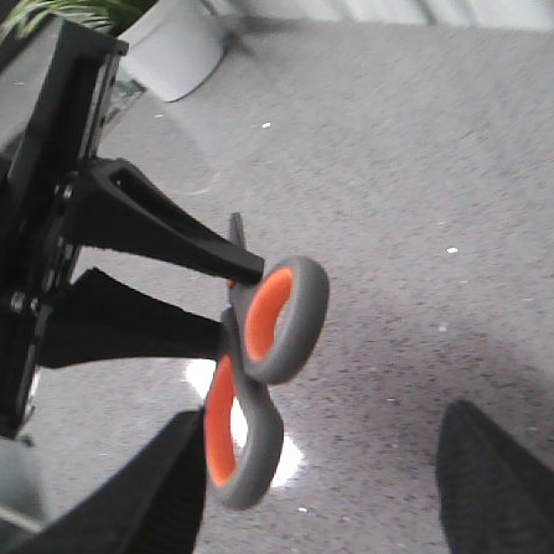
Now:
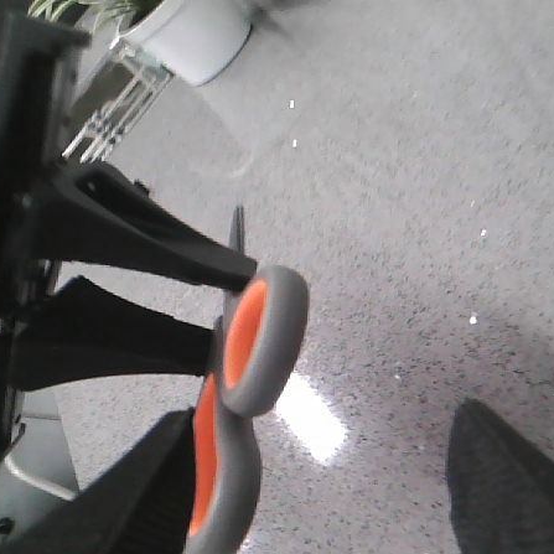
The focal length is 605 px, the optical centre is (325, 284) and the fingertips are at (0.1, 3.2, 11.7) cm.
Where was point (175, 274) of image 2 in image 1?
[194, 265]
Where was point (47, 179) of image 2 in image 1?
[86, 172]
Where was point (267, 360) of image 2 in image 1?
[297, 334]
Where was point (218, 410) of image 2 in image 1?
[240, 384]
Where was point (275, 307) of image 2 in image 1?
[303, 290]
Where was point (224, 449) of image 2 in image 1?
[250, 413]
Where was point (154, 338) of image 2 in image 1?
[167, 326]
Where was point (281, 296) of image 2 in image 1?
[308, 281]
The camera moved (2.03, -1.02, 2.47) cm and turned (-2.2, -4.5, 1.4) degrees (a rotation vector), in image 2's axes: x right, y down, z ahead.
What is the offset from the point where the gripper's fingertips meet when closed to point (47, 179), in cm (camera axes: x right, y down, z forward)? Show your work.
In image 1: (86, 172)
Lens distortion: small
With the camera's turn undone = (86, 172) rotated by (2.2, 4.5, -1.4) degrees = (135, 156)
Disparity in x = 135 - 47 = 88 px
Pixels from centre = 135 - 325 = -190 px
Depth = (focal length * move right - pixels from centre * move ahead) / disparity = (605 * 2.03 - (-190) * 2.47) / 88 = (1228.15 - (-469.3)) / 88 = 1697.45 / 88 = 19.3 cm
Right of the camera = (x - centre x) * depth / focal length = (47 - 325) * 19.3 / 605 = -8.9 cm
Down from the camera = (y - centre y) * depth / focal length = (179 - 284) * 19.3 / 605 = -3.3 cm
Offset = (right, down, depth) - fingertips = (-8.9, -3.3, 19.3) - (0.1, 3.2, 11.7) = (-9.0, -6.5, 7.6) cm
If I closed now, would that point be between the fingertips? no
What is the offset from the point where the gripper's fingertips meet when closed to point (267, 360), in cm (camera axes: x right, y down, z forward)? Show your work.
In image 1: (297, 334)
Lens distortion: small
With the camera's turn undone = (297, 334) rotated by (2.2, 4.5, -1.4) degrees = (345, 311)
Disparity in x = 345 - 267 = 78 px
Pixels from centre = 345 - 325 = 20 px
Depth = (focal length * move right - pixels from centre * move ahead) / disparity = (605 * 2.03 - 20 * 2.47) / 78 = (1228.15 - 49.4) / 78 = 1178.75 / 78 = 15.1 cm
Right of the camera = (x - centre x) * depth / focal length = (267 - 325) * 15.1 / 605 = -1.4 cm
Down from the camera = (y - centre y) * depth / focal length = (360 - 284) * 15.1 / 605 = 1.9 cm
Offset = (right, down, depth) - fingertips = (-1.4, 1.9, 15.1) - (0.1, 3.2, 11.7) = (-1.5, -1.3, 3.4) cm
If I closed now, would that point be between the fingertips? no
